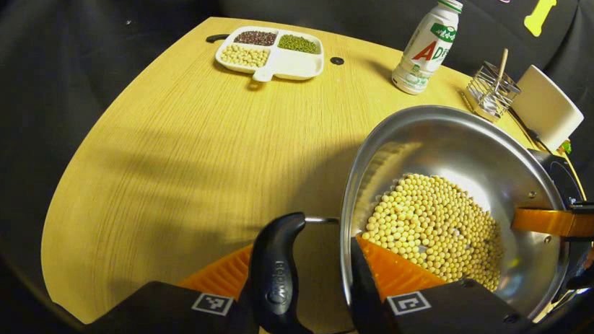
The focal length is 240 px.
The spot at (168, 236) and the table at pixel (174, 161): distance (m)?
About 0.078 m
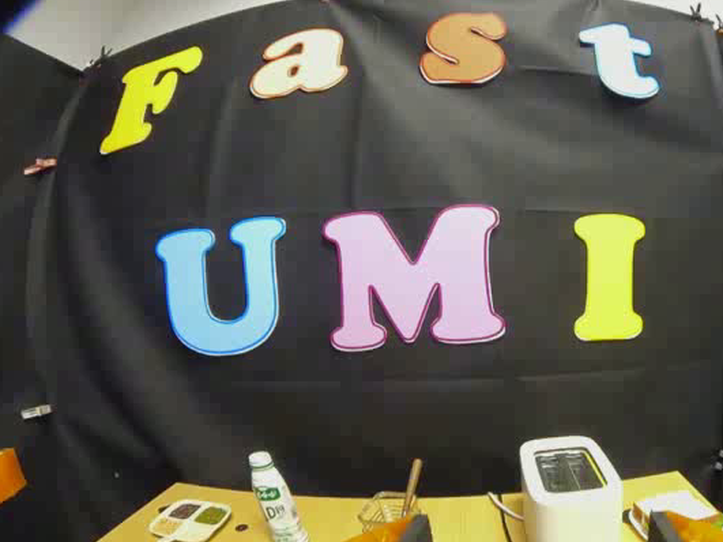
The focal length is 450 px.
The spot at (545, 243) and the white toaster at pixel (571, 503): distance (m)?
About 0.679 m
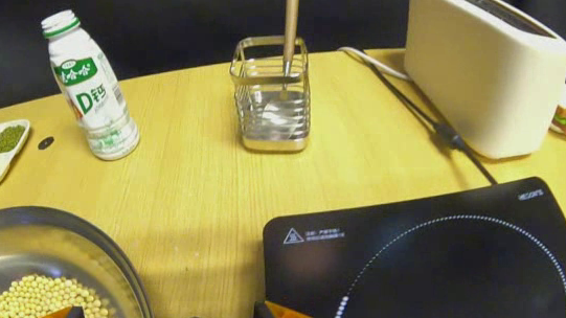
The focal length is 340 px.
The cooktop at pixel (435, 274) and the table at pixel (183, 190): distance (m)?
About 0.259 m
